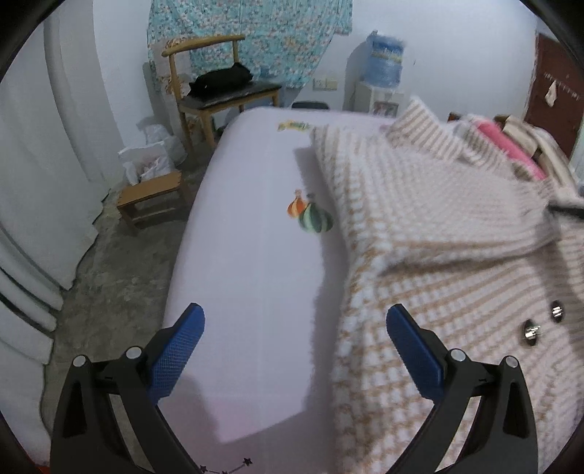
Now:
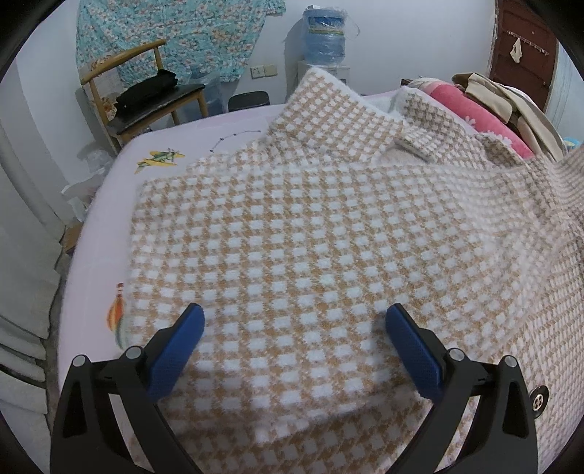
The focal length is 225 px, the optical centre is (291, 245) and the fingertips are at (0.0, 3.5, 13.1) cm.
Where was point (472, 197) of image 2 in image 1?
[506, 192]
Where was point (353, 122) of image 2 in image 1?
[437, 138]
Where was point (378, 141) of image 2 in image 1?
[451, 153]
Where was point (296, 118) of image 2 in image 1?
[408, 127]
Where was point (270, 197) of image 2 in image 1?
[405, 165]
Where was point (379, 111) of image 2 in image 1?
[450, 135]
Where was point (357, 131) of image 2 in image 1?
[439, 144]
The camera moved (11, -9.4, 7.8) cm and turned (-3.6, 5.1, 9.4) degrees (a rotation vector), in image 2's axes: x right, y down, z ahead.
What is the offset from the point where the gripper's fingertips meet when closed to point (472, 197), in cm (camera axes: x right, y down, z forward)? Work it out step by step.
In image 1: (506, 192)
Lens distortion: too large to triangulate
Depth by eye ~ 14.4 cm
Right of the camera ~ 15.6 cm
Down from the camera ~ -4.1 cm
From the fingertips = (right, down, depth) - fingertips = (15.6, -4.1, 14.4) - (0.0, 3.5, 13.1) = (15.6, -7.6, 1.3) cm
If I closed now, would that point be between the fingertips? no
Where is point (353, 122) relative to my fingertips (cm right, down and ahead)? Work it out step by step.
In image 1: (437, 138)
Lens distortion: too large to triangulate
Depth by eye ~ 19.2 cm
Right of the camera ~ 6.1 cm
Down from the camera ~ -12.1 cm
From the fingertips = (right, down, depth) - fingertips = (6.1, -12.1, 19.2) - (0.0, 3.5, 13.1) = (6.1, -15.6, 6.1) cm
If I closed now, would that point be between the fingertips? no
